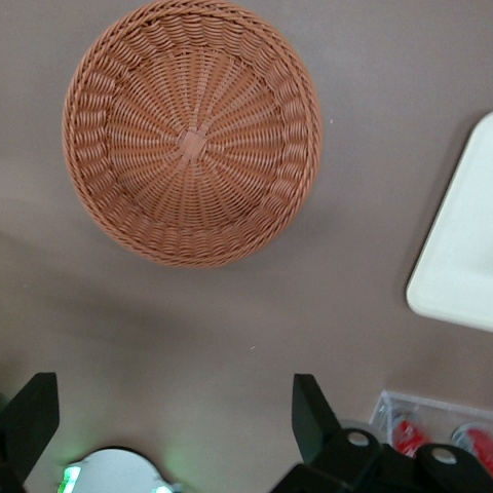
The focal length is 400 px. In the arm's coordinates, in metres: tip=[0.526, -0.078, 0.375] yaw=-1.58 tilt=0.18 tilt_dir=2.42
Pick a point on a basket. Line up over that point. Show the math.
Basket: at (193, 135)
Spot straight below the gripper: (229, 208)
Offset right in the picture ≈ -0.043 m
Offset up in the picture ≈ 0.092 m
Picture right, in the arm's axes = (cos(yaw), sin(yaw)) = (cos(-1.58), sin(-1.58)) = (-0.009, -1.000)
Picture up, in the arm's axes = (-sin(yaw), cos(yaw)) = (1.000, -0.009)
Move = offset right * picture right + offset up * picture up = -0.043 * (-0.009, -1.000) + 0.092 * (1.000, -0.009) = (0.092, 0.042) m
Target = tip + move = (0.526, -0.078) + (0.092, 0.042) = (0.618, -0.036) m
Distance to move = sqrt(0.092^2 + 0.042^2) = 0.101 m
Already lined up (within 0.02 m)? 0.101 >= 0.02, so no
